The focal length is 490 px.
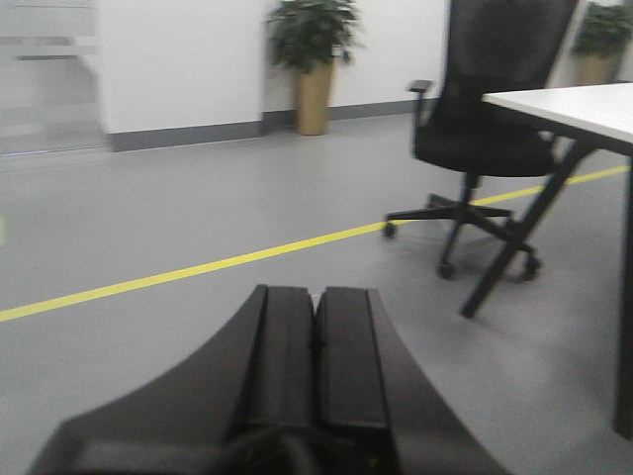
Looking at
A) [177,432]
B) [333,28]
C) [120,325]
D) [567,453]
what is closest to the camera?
[177,432]

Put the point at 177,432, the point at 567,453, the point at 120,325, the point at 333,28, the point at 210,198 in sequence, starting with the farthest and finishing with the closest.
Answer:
the point at 333,28, the point at 210,198, the point at 120,325, the point at 567,453, the point at 177,432

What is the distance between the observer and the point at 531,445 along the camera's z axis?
1161 millimetres

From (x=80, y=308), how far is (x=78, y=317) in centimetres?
4.9

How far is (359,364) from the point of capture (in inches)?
3.62

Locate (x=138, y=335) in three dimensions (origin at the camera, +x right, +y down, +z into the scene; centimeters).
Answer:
(-50.1, 36.2, 146.0)

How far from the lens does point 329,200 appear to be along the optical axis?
97.84 inches

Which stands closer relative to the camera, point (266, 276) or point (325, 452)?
point (325, 452)

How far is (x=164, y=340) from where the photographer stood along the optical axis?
1435mm

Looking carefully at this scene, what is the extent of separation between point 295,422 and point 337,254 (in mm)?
1862

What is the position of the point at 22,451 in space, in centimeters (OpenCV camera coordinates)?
(-66.1, 55.1, 113.2)

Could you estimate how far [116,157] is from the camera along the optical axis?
3.044 metres

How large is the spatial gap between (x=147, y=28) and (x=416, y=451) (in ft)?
10.320

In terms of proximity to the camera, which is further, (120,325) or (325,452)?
(120,325)

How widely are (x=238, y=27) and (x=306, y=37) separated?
0.458 metres

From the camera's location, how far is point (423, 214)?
198.9 centimetres

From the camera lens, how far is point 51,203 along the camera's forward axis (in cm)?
237.2

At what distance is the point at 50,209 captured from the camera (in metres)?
2.306

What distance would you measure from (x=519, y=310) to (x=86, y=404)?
1336mm

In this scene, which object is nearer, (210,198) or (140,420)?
(140,420)

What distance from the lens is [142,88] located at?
2.974 metres

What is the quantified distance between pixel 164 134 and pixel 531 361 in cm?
251.4

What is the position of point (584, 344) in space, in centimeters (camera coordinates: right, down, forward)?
(81.6, 38.4, 144.7)
